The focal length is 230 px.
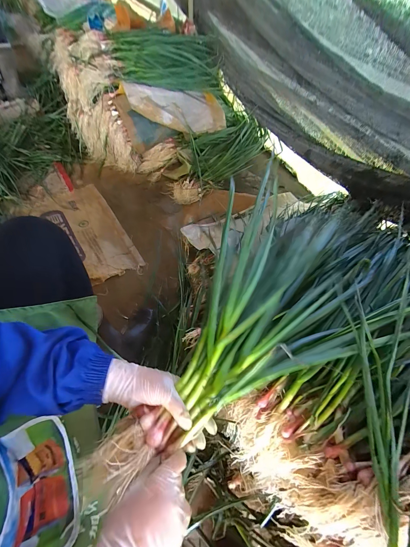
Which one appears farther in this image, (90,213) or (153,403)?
(90,213)

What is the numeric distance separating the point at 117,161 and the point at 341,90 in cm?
93.9

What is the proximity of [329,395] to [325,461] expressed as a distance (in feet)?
0.272

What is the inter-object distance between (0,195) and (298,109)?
1.250 m

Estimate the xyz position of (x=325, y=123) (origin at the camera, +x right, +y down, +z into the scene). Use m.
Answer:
(0.423, -0.527, 0.817)

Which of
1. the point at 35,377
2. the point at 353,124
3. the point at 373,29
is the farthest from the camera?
the point at 353,124

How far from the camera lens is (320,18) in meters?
0.694

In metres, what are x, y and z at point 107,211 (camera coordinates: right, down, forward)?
(-0.424, -0.268, 1.010)

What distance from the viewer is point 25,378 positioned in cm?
26.3

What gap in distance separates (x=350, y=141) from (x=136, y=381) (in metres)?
0.941

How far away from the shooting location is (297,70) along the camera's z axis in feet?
2.582

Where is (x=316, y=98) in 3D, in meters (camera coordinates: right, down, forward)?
(0.376, -0.589, 0.782)

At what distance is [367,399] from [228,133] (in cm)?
113.5

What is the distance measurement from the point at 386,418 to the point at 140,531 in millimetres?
319

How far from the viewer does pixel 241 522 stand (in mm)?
454

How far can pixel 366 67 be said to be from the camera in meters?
0.631

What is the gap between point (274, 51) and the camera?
837 mm

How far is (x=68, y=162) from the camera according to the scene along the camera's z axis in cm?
113.1

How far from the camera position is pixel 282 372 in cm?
35.1

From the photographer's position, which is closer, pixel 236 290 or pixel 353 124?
pixel 236 290

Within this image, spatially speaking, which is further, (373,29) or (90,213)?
(90,213)

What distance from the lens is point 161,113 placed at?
37.21 inches

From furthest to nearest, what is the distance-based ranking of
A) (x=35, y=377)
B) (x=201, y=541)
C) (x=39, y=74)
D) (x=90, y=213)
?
(x=39, y=74), (x=90, y=213), (x=201, y=541), (x=35, y=377)
